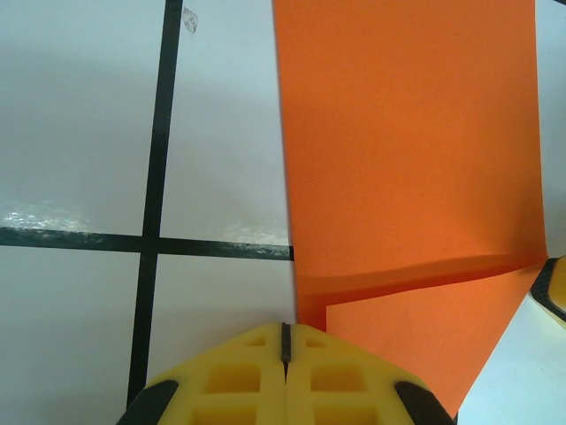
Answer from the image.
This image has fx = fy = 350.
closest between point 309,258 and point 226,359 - point 226,359
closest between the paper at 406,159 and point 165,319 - point 165,319
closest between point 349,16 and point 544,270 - point 349,16
